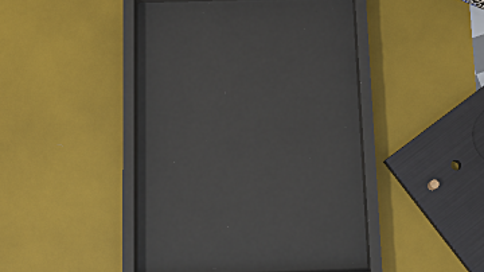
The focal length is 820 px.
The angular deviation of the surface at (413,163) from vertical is 90 degrees.
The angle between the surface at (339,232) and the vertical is 90 degrees.
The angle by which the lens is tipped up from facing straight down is 11 degrees.
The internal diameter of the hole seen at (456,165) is 8 mm.
